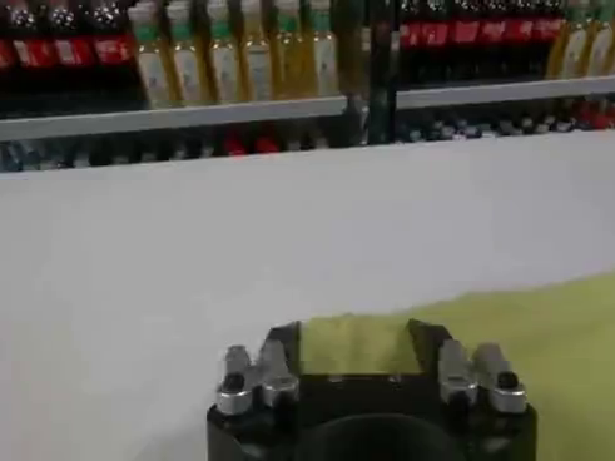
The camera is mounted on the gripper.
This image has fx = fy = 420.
<question>What's the depth of the spot at pixel (539, 341) in this frame? Tell me briefly.</question>
<answer>The depth is 219 mm.</answer>
<question>What's the depth of the spot at pixel (142, 117) in this frame? Tell me briefly.</question>
<answer>The depth is 885 mm.</answer>
<question>What's the depth of the spot at pixel (194, 103) in this frame? Tell me briefly.</question>
<answer>The depth is 913 mm.</answer>
<question>What's the depth of the spot at pixel (522, 251) in this frame? Tell me briefly.</question>
<answer>The depth is 291 mm.</answer>
